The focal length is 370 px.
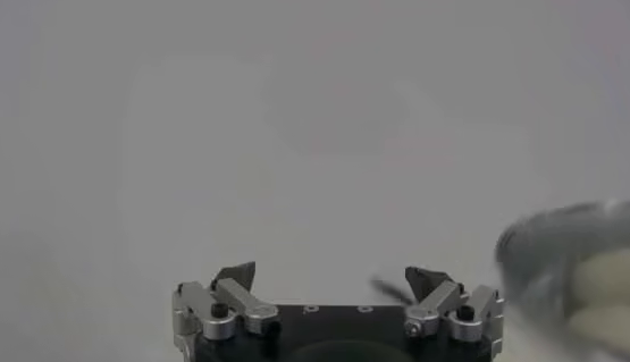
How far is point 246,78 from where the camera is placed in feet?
1.51

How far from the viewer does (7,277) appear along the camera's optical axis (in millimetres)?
482

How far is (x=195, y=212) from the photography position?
19.13 inches

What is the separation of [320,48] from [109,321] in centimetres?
46.2

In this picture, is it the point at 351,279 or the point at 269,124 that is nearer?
the point at 269,124

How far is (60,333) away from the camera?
19.80 inches

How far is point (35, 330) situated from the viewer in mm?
499

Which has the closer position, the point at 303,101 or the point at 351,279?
the point at 303,101

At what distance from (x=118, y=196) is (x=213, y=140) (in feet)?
0.47

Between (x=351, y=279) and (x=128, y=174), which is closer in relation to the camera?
(x=128, y=174)

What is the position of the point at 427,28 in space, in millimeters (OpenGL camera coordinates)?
(142, 192, -472)

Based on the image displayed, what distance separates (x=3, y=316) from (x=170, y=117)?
13.92 inches

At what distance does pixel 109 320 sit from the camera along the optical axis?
506mm

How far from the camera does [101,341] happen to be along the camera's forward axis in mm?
510

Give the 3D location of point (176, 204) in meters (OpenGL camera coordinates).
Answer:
(-0.179, -0.031, -0.481)

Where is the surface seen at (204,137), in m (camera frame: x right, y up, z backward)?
(-0.139, 0.054, -0.468)

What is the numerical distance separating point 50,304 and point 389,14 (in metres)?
0.58

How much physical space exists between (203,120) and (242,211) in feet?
0.41

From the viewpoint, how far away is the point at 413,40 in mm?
472

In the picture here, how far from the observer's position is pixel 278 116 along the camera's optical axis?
0.47 m

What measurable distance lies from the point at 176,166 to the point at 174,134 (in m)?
0.04
